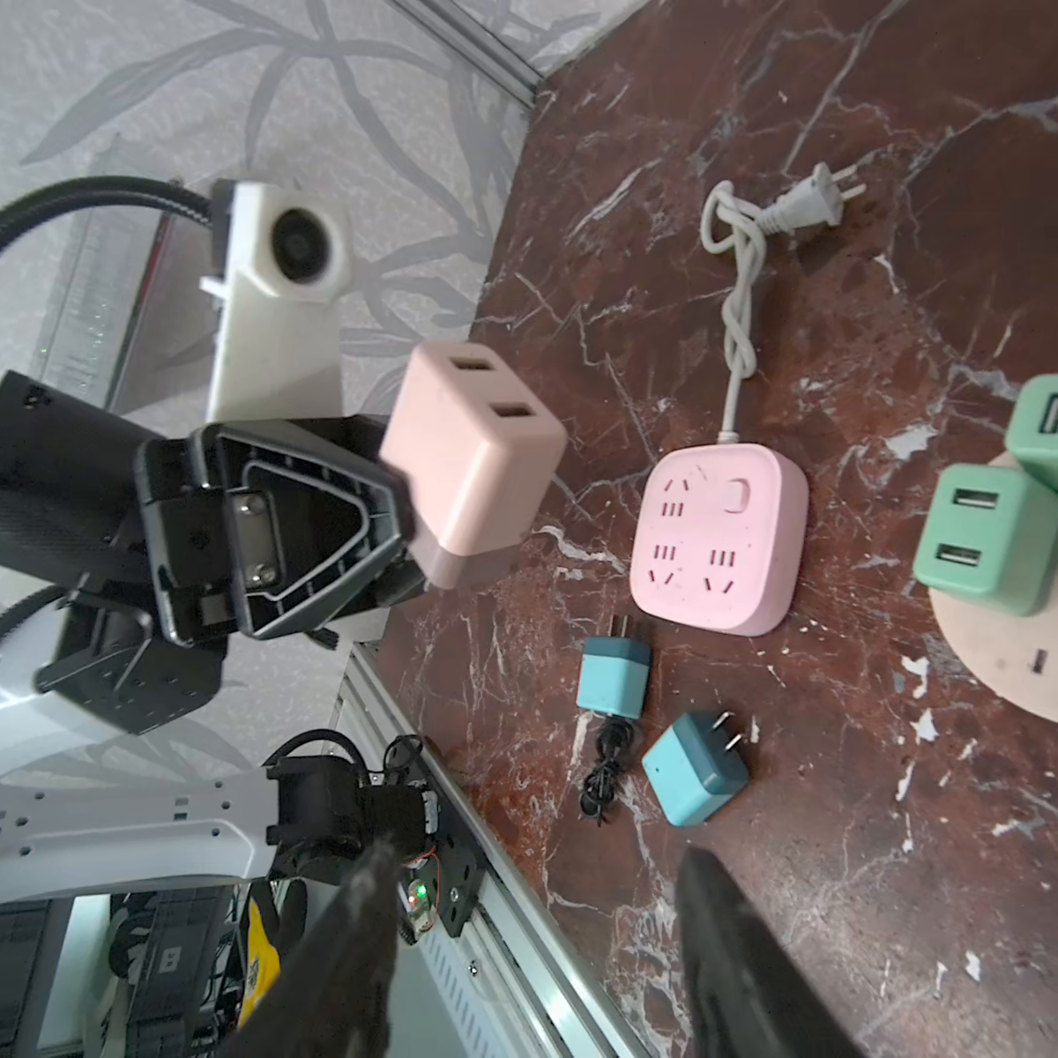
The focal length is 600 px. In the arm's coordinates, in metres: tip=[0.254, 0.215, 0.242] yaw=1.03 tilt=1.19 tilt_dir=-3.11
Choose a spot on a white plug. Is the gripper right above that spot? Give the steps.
White plug: pixel (812, 204)
Where the gripper would land: (1030, 841)
Gap right in the image ≈ -0.005 m
Gap up in the image ≈ 0.303 m
Image right, in the arm's axes = (cos(yaw), sin(yaw)) = (cos(1.03), sin(1.03)) = (0.515, 0.857)
Image up, in the arm's axes = (-sin(yaw), cos(yaw)) = (-0.857, 0.515)
Move = gap right · image right + gap up · image up = -0.005 · (0.515, 0.857) + 0.303 · (-0.857, 0.515) = (-0.262, 0.152) m
Goal = tip + move = (0.254, 0.215) + (-0.262, 0.152) = (-0.008, 0.367) m
Distance to move = √((-0.262)² + 0.152²) = 0.303 m
Lined up (within 0.02 m)? 0.303 ≥ 0.02, so no
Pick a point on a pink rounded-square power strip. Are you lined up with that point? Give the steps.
Pink rounded-square power strip: pixel (724, 512)
Where the gripper would land: (1030, 841)
Gap right in the image ≈ -0.087 m
Gap up in the image ≈ 0.153 m
Image right, in the arm's axes = (cos(yaw), sin(yaw)) = (cos(1.03), sin(1.03)) = (0.515, 0.857)
Image up, in the arm's axes = (-sin(yaw), cos(yaw)) = (-0.857, 0.515)
Move = gap right · image right + gap up · image up = -0.087 · (0.515, 0.857) + 0.153 · (-0.857, 0.515) = (-0.176, 0.004) m
Goal = tip + move = (0.254, 0.215) + (-0.176, 0.004) = (0.078, 0.219) m
Distance to move = √((-0.176)² + 0.004²) = 0.176 m
Lined up (within 0.02 m)? 0.176 ≥ 0.02, so no
